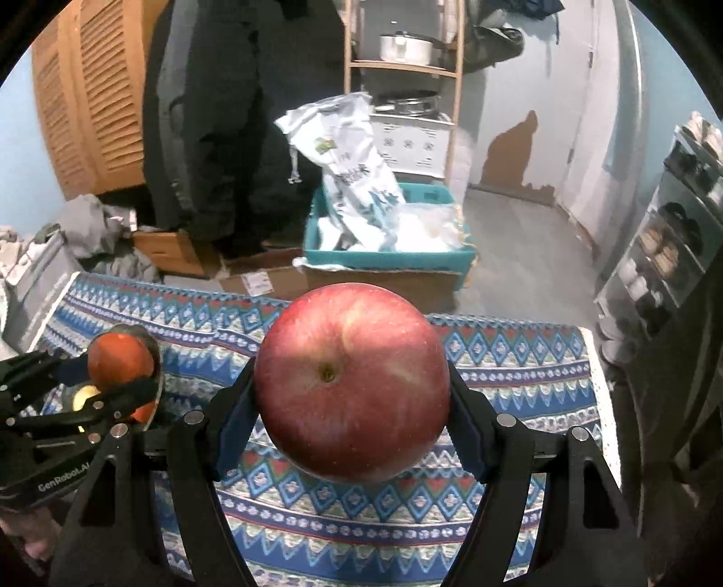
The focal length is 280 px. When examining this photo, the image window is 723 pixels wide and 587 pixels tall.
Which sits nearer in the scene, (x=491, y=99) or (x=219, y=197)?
(x=219, y=197)

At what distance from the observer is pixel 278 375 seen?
8.7cm

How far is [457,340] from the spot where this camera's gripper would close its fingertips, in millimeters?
278

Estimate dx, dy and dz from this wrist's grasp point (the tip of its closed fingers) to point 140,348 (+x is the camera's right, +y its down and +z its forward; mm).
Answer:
(-138, 0, 13)

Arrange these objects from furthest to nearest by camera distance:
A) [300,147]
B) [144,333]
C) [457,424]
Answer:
1. [300,147]
2. [144,333]
3. [457,424]

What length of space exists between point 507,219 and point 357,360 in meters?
1.527

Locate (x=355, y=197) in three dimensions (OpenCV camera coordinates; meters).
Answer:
(0.011, -0.195, 0.550)

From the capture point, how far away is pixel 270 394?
86mm

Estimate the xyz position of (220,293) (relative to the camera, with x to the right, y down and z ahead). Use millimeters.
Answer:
(-211, 2, 422)

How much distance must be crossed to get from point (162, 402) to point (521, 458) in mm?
412

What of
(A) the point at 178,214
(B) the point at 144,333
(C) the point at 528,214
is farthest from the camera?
(C) the point at 528,214

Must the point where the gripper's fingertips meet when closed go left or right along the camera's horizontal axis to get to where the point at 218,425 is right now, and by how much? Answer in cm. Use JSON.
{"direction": "left", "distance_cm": 4.1}

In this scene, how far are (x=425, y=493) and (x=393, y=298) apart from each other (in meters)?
0.281

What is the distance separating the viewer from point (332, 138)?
0.496 m

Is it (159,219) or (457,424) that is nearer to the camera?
(457,424)

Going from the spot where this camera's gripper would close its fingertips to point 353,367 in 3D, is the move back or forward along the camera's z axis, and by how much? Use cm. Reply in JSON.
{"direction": "back", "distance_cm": 4.8}

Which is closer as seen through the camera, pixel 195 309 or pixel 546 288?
pixel 195 309

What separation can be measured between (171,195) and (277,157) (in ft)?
0.995

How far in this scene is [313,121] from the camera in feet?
1.526

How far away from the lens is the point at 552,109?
0.990m

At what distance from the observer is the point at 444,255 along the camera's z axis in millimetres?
526

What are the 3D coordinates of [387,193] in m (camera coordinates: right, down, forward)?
(0.090, -0.233, 0.631)

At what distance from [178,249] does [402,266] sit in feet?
2.552

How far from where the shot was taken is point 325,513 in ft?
0.760

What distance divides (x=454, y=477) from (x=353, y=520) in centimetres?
12.7

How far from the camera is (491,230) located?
1212 mm

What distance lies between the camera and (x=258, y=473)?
0.255 metres
